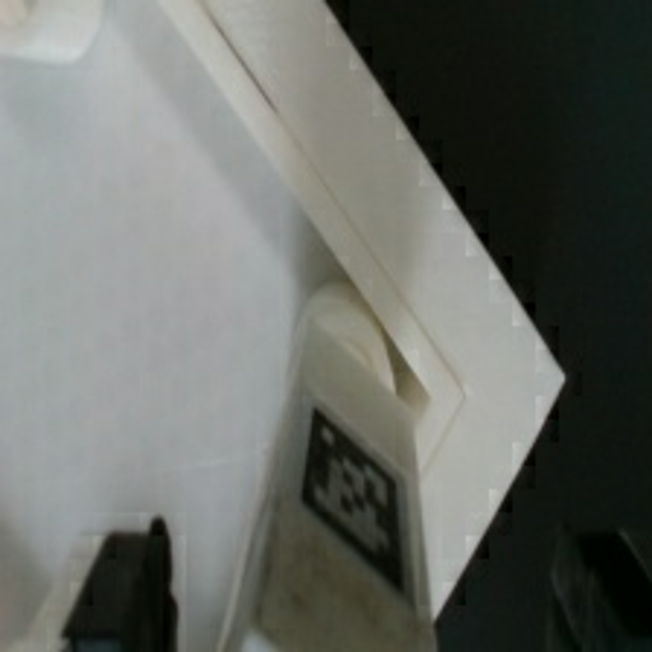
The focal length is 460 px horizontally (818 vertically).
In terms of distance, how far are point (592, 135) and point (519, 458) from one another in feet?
0.21

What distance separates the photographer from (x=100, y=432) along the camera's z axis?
0.519 ft

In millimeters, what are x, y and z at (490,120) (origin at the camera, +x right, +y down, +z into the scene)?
(51, -36, 147)

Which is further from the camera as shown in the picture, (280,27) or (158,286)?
(158,286)

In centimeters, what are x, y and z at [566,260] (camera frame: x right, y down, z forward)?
(7.7, -1.1, 15.2)

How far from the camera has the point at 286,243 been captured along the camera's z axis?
15.0 cm

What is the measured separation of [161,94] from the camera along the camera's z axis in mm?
144

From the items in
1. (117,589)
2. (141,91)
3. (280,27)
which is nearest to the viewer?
(117,589)

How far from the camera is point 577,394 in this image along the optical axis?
6.20 inches

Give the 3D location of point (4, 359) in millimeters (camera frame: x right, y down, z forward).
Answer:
(-111, 7, 156)

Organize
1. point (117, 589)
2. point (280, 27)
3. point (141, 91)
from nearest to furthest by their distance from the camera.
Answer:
point (117, 589) < point (280, 27) < point (141, 91)

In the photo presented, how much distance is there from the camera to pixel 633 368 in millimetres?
156

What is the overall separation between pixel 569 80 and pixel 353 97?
0.244 feet

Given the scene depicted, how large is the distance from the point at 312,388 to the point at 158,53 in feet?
0.28

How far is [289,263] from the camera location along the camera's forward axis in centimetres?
15.0

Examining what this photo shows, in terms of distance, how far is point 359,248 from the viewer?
12.4 centimetres

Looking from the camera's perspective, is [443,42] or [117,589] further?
[443,42]

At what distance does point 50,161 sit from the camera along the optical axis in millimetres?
147

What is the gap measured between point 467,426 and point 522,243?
45 millimetres

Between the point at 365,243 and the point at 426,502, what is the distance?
0.05 meters

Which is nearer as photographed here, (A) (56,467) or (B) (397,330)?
(B) (397,330)

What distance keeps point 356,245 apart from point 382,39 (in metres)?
0.04

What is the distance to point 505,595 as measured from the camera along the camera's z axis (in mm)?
167
